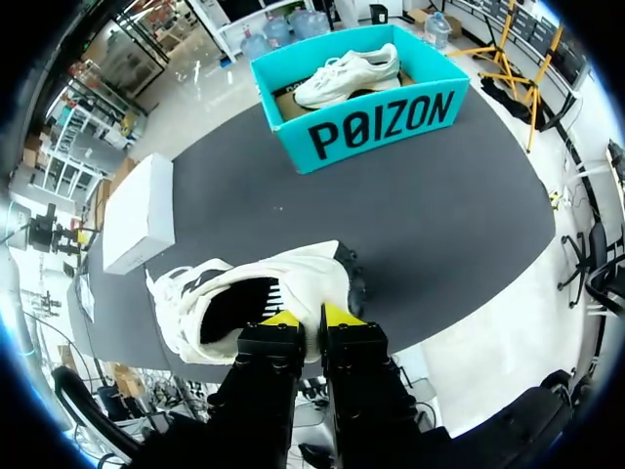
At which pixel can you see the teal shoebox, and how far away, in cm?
(376,122), 32.6 cm

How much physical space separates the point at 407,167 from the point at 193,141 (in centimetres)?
202.1

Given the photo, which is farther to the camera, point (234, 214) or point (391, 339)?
point (234, 214)

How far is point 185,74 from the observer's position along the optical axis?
2.23 meters

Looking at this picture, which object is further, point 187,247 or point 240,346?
point 187,247

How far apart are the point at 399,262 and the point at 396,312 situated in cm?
9.3

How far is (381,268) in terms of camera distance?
359mm

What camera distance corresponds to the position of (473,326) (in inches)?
33.57

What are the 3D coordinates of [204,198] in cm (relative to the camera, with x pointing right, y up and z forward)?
(-28.7, 8.3, 48.4)

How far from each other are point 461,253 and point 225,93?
241.4 cm

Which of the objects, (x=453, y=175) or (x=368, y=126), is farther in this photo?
(x=453, y=175)

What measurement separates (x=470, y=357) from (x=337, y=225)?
127.2 centimetres

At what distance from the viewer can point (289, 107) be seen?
0.47m

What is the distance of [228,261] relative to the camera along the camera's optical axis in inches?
16.95

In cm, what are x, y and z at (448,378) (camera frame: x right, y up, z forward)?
(82.0, -90.5, 81.2)

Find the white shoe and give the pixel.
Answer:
(249,298)

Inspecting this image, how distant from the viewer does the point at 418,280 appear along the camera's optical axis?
1.112ft

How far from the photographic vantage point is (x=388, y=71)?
0.36 meters

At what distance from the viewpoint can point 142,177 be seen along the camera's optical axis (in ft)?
1.47
